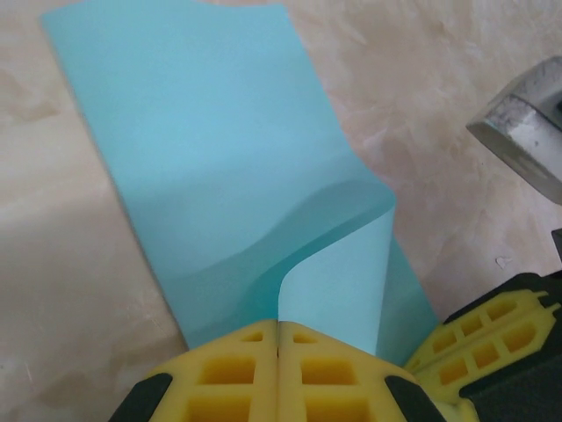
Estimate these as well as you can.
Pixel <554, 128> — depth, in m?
0.087 m.
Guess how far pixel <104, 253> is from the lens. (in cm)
9.8 cm.
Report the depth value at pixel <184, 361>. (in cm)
6.9 cm.
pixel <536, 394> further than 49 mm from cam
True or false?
True.
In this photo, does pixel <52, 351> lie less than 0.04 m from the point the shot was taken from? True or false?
False.
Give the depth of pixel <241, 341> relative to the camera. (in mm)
78 mm.
